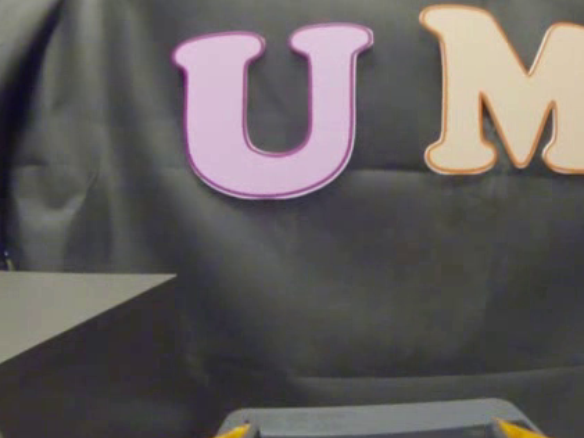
the spot at (507, 355) depth (from camera) = 64cm
the spot at (341, 82) z distance from camera = 63cm
range to the spot at (211, 327) = 69cm
